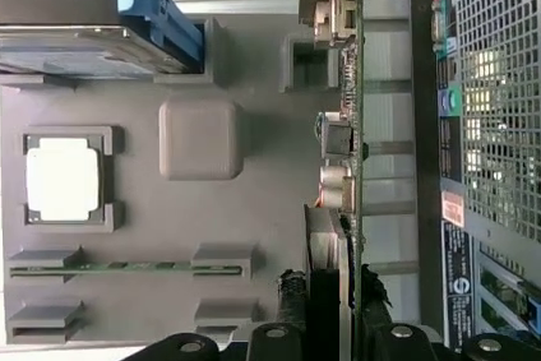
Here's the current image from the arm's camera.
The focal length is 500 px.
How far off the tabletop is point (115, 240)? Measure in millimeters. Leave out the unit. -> 0
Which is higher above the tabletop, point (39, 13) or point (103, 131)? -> point (39, 13)
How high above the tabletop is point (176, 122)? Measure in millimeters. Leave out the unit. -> 139
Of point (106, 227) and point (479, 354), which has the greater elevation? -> point (479, 354)
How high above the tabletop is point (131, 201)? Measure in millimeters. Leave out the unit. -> 0
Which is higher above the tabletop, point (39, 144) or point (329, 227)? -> point (329, 227)
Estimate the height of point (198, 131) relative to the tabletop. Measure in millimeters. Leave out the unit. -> 139
